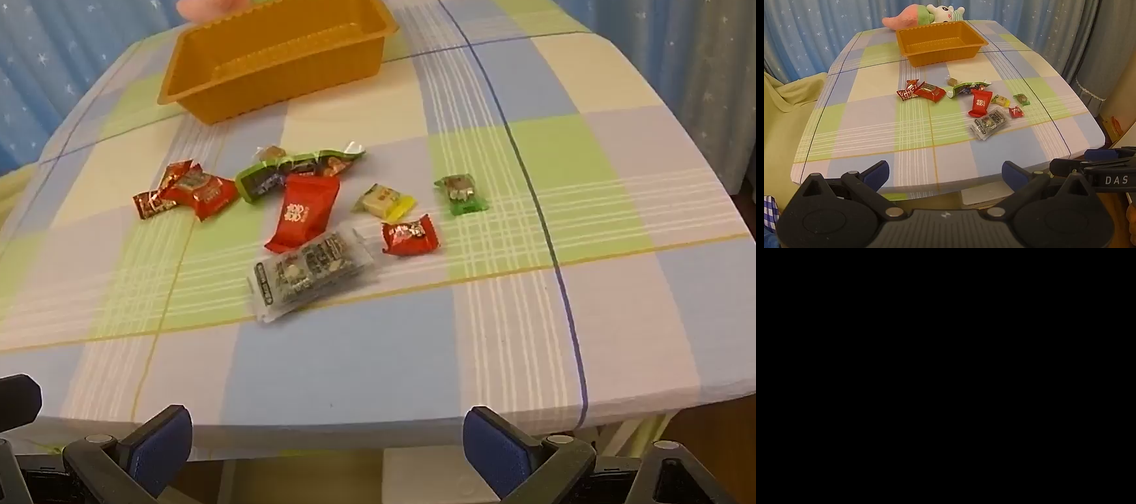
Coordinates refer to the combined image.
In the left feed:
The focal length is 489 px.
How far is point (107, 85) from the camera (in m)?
0.772
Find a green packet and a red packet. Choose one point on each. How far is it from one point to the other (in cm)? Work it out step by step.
Green packet: at (294, 165), depth ≈ 40.1 cm
Red packet: at (301, 220), depth ≈ 35.9 cm
Offset across the image ≈ 5.5 cm
Depth offset = 40.1 - 35.9 = 4.2 cm
Total distance = sqrt(offset across the image^2 + depth offset^2) = sqrt(5.5^2 + 4.2^2) = 6.9 cm
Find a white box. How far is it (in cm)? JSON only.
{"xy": [434, 481], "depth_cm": 68.1}
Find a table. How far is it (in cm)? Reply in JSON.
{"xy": [525, 334], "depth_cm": 27.9}
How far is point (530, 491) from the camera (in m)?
0.071
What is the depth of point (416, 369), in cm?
28.7
